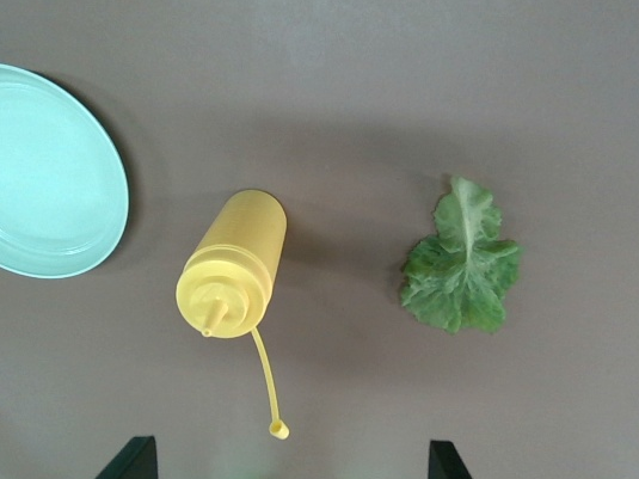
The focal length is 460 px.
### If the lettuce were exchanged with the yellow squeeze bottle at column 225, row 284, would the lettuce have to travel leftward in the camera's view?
Yes

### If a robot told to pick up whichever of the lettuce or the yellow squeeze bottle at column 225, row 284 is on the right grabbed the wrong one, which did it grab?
The yellow squeeze bottle

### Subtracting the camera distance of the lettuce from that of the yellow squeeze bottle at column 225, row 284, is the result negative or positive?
Negative

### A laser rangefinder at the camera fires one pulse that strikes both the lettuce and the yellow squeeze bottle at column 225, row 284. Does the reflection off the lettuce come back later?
Yes

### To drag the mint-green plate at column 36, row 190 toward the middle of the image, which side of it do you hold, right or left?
Right

